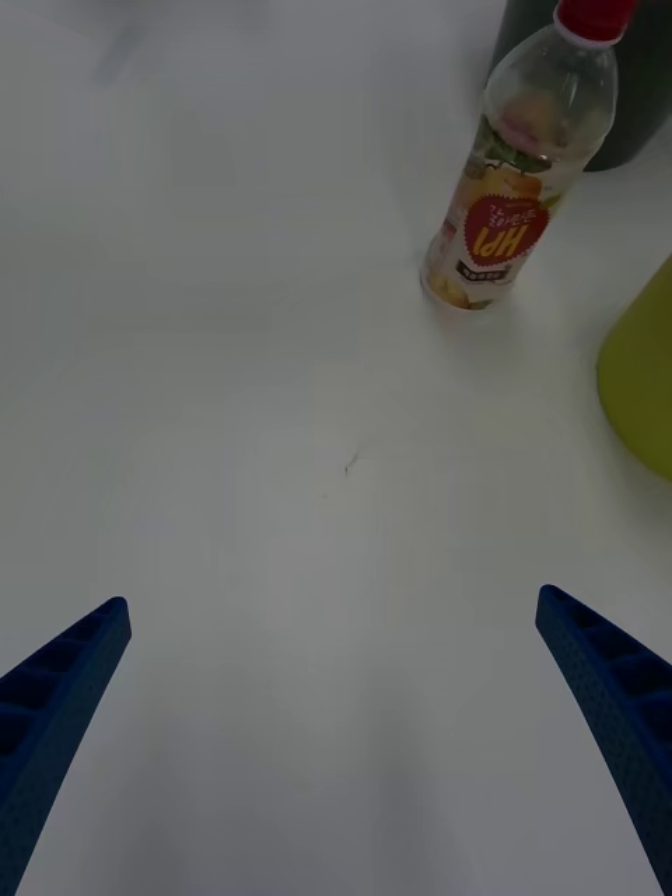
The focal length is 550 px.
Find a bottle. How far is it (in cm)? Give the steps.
Position in the image: (521, 168)
Opposite edges: (477, 130), (583, 167)
Apparent size = √((583 - 477)² + (167 - 130)²) = 112 px
Physical size ≈ 5.9 cm
Depth = focal length × physical size / apparent size = 550 × 5.9 / 112 = 29.0 cm
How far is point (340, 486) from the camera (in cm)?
34.6
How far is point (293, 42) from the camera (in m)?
0.489
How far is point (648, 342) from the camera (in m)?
0.337
